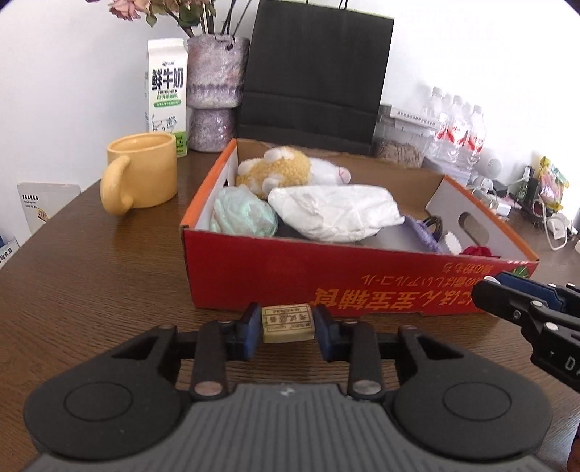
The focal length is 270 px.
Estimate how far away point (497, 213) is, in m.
0.487
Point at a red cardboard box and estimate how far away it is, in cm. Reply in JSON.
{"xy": [230, 271], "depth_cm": 17.0}
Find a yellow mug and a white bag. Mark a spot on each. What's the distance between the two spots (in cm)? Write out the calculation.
Yellow mug: pixel (140, 177), depth ≈ 27.8 cm
White bag: pixel (329, 214), depth ≈ 21.2 cm
Difference across the image ≈ 21.4 cm
Depth difference = 27.8 - 21.2 = 6.6 cm
Distance = sqrt(difference across the image^2 + depth difference^2) = sqrt(21.4^2 + 6.6^2) = 22.4 cm
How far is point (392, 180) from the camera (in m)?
0.375
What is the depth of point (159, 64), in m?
0.353
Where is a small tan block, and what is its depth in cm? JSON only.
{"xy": [285, 323], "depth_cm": 12.9}
